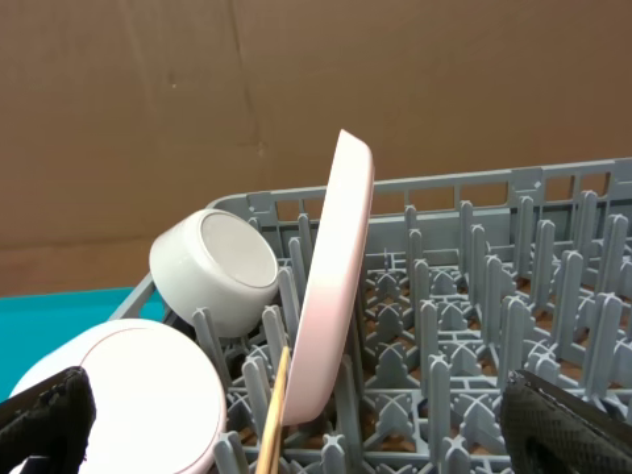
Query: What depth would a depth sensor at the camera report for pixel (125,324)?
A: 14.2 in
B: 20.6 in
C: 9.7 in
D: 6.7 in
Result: C
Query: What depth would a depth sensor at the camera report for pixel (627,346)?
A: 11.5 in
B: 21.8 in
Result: A
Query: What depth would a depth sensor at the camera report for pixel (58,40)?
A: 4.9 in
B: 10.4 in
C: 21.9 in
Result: C
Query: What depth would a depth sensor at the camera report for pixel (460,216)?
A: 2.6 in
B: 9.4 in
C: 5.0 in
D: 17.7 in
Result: D
